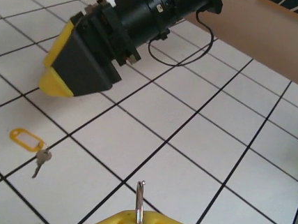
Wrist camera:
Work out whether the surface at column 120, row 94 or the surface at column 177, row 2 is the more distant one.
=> the surface at column 120, row 94
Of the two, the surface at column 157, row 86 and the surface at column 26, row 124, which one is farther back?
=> the surface at column 157, row 86
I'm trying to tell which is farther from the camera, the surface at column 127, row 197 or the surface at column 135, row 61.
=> the surface at column 127, row 197
